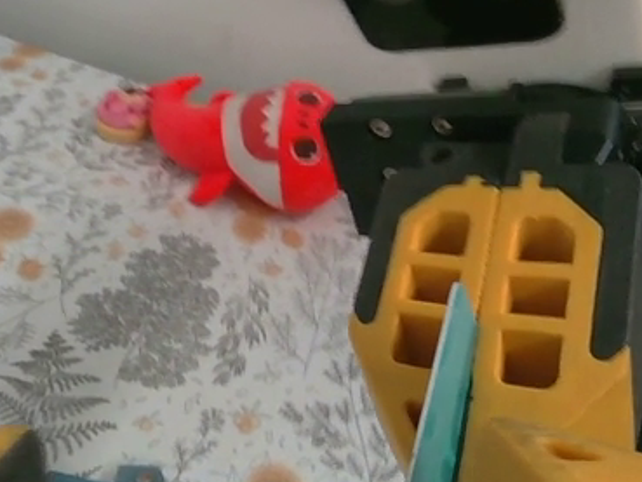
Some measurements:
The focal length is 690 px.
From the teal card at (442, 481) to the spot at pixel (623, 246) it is 2.1 in.
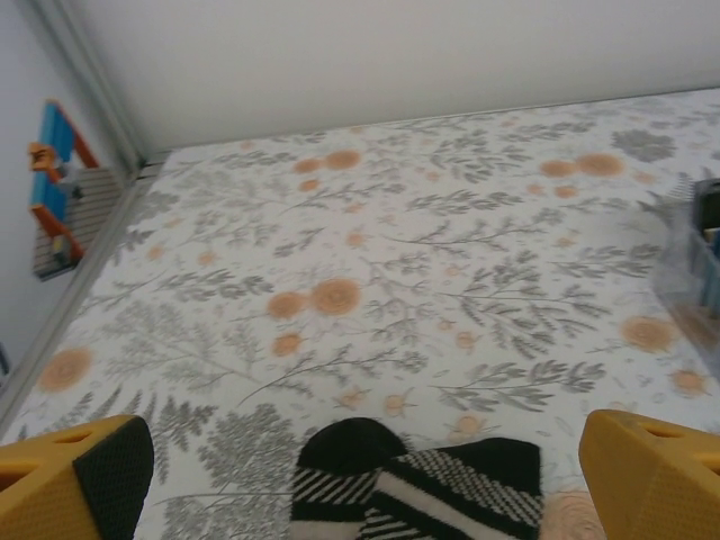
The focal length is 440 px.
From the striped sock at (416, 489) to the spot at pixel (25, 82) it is 21.1 in.
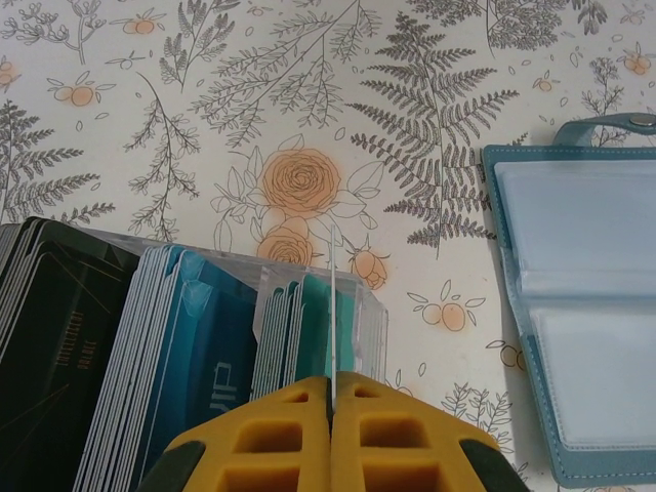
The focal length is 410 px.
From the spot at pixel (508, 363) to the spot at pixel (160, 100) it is 8.7 in.
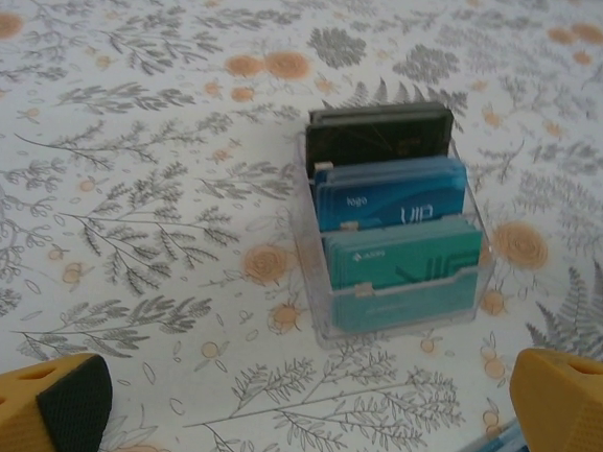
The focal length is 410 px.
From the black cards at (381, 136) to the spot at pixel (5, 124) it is 11.2 in.
